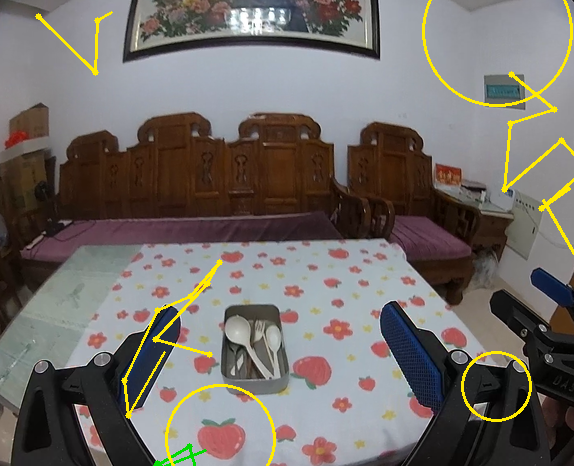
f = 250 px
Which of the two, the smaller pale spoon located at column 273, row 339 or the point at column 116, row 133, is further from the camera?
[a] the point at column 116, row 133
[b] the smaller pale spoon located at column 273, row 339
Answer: a
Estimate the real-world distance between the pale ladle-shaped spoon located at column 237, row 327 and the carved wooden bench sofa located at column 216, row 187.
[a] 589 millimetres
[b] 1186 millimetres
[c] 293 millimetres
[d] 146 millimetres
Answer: b
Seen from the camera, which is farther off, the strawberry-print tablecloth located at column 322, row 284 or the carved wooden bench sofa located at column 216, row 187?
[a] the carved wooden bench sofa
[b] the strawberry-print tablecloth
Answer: a
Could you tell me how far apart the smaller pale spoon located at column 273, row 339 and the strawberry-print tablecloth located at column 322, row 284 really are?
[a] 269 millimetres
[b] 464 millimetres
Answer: a
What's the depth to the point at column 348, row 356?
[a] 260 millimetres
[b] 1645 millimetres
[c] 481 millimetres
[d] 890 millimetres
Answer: c
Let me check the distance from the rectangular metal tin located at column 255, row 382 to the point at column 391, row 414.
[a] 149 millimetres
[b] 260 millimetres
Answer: b
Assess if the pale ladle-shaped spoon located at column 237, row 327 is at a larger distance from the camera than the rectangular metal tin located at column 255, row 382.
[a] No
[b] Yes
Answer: b
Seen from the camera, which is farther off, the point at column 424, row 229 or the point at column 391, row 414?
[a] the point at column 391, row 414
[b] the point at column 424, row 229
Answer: b
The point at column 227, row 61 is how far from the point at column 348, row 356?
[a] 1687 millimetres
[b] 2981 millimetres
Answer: a
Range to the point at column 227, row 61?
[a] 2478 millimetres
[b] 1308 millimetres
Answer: b
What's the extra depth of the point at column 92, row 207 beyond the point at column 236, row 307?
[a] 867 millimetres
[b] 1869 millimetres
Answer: a
